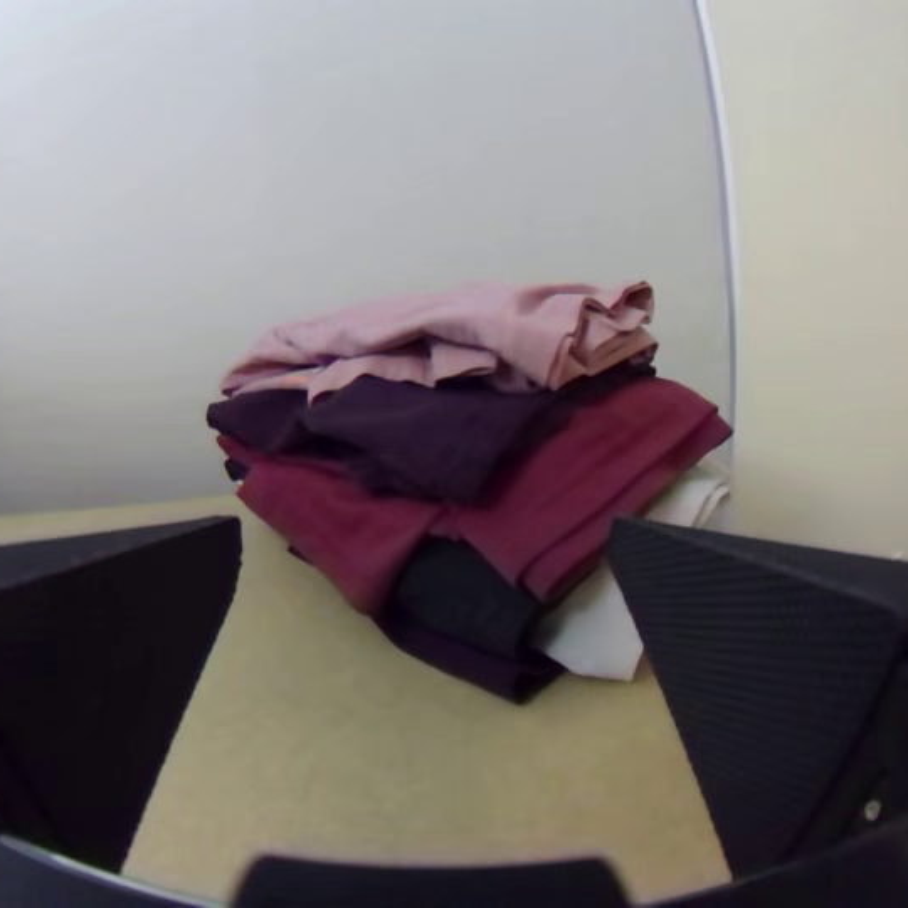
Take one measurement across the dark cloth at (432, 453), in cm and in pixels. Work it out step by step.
True size ≈ 5.8 cm
Opposite edges: (429, 387), (435, 500)
Apparent size = √((435 - 429)² + (500 - 387)²) = 113 px
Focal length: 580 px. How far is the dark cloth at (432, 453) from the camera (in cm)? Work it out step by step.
Depth = focal length · true size / apparent size = 580 · 5.8 / 113 = 29.8 cm
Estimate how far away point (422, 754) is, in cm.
21.9
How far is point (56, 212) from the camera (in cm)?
51.8
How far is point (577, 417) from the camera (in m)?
0.278
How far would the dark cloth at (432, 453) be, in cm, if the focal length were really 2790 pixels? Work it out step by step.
Depth = focal length · true size / apparent size = 2790 · 5.8 / 113 = 143.2 cm
